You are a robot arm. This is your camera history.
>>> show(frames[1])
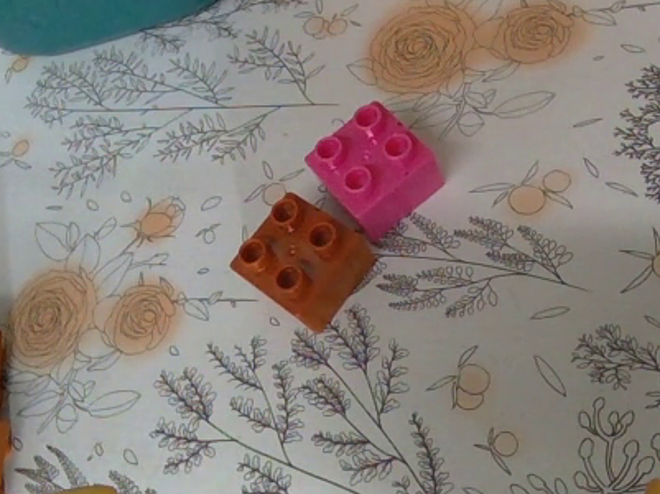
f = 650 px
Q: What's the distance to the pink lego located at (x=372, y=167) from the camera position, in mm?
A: About 203 mm
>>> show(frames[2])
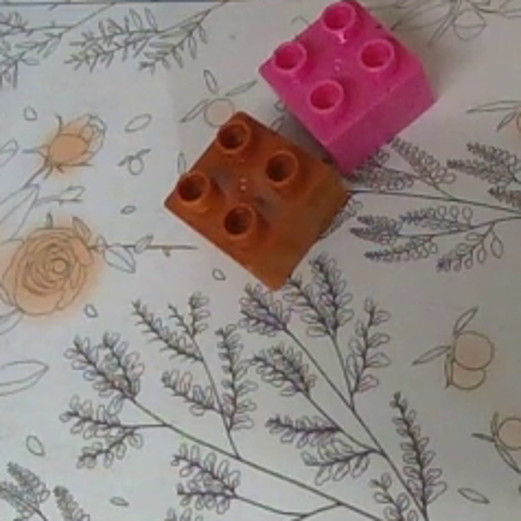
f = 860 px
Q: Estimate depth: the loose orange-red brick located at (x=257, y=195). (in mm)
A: About 208 mm
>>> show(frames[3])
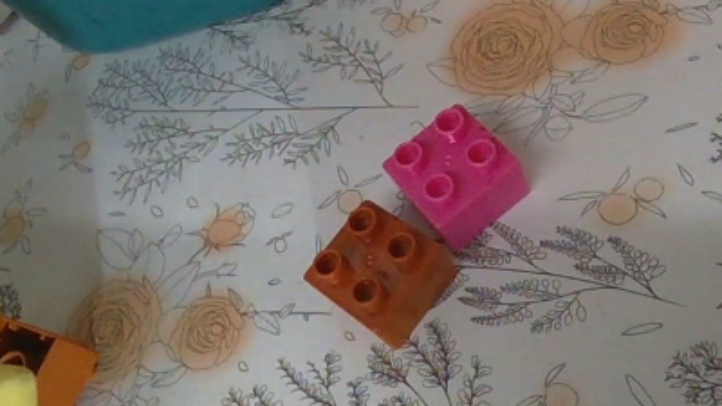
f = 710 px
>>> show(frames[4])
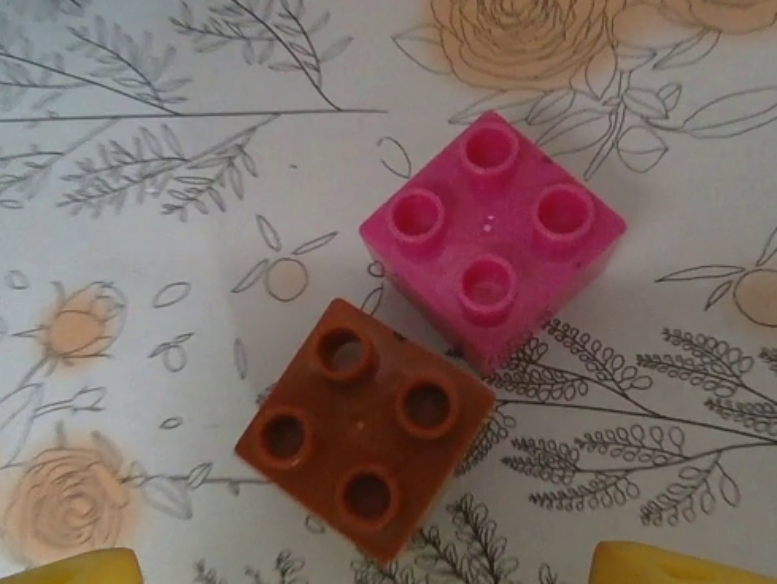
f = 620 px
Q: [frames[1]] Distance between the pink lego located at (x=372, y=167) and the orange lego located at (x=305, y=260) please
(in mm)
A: About 37 mm
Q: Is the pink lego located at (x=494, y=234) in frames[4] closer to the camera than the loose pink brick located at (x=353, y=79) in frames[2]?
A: Yep
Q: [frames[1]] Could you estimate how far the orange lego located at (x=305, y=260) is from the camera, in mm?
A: About 197 mm
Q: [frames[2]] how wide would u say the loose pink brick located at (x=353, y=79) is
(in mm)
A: About 31 mm
